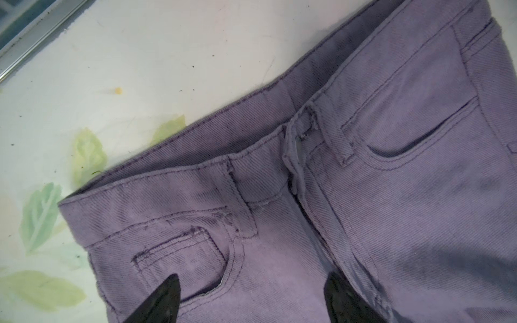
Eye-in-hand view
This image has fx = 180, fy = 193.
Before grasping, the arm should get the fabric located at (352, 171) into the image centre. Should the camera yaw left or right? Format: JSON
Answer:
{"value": "right"}
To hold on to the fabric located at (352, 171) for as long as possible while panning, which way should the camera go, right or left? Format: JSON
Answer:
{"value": "right"}
